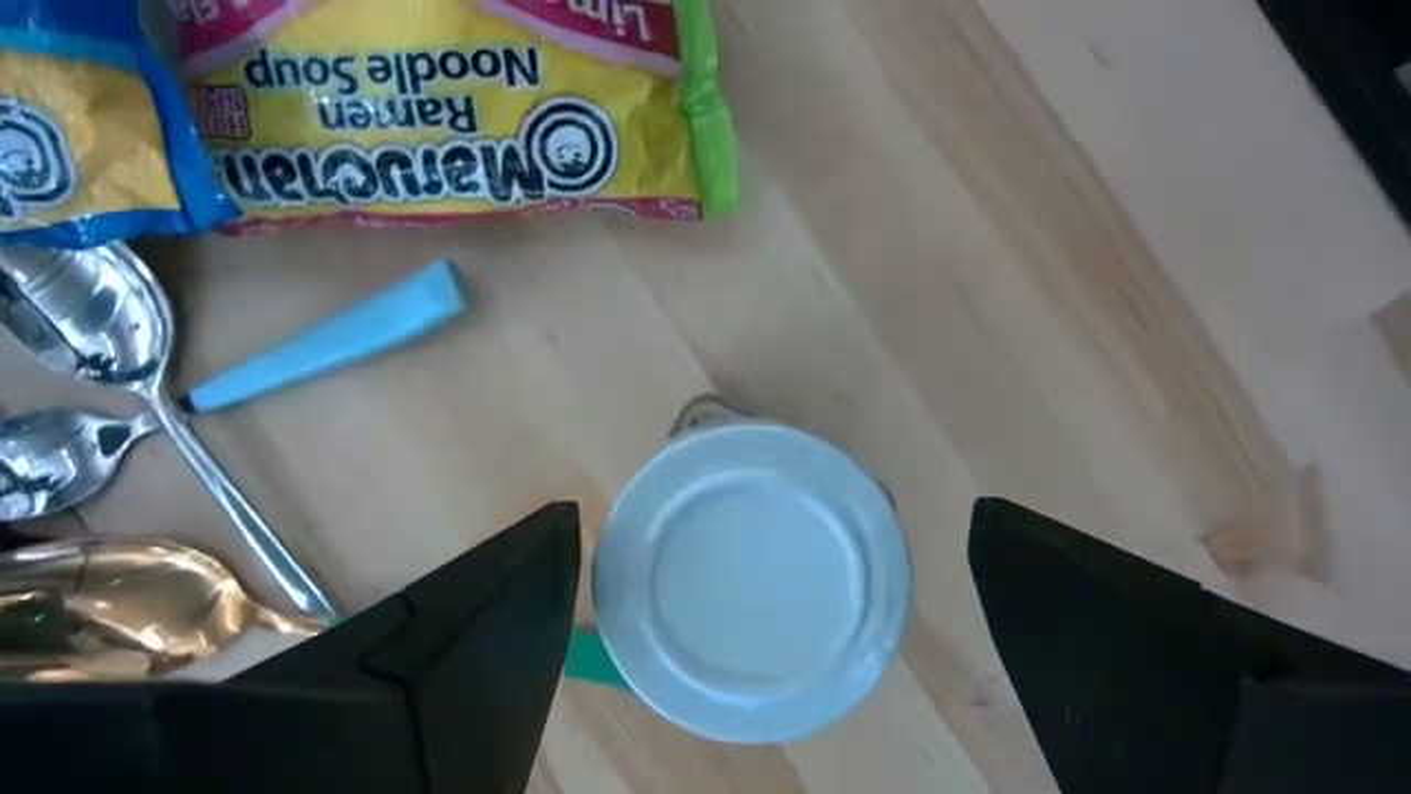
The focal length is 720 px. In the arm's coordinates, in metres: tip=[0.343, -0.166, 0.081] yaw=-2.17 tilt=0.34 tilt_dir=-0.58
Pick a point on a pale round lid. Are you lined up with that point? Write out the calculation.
Pale round lid: pixel (752, 570)
Where the gripper would land: (777, 529)
Error right in the picture ≈ -0.004 m
Error up in the picture ≈ -0.004 m
Picture right, in the arm's axes = (cos(yaw), sin(yaw)) = (cos(-2.17), sin(-2.17)) = (-0.564, -0.826)
Picture up, in the arm's axes = (-sin(yaw), cos(yaw)) = (0.826, -0.564)
Move = error right × picture right + error up × picture up = -0.004 × (-0.564, -0.826) + (-0.004) × (0.826, -0.564) = (-0.001, 0.006) m
Target = tip + move = (0.343, -0.166) + (-0.001, 0.006) = (0.342, -0.160) m
Distance to move = √((-0.001)² + 0.006²) = 0.006 m
Lined up (within 0.02 m)? 0.006 < 0.02, so yes
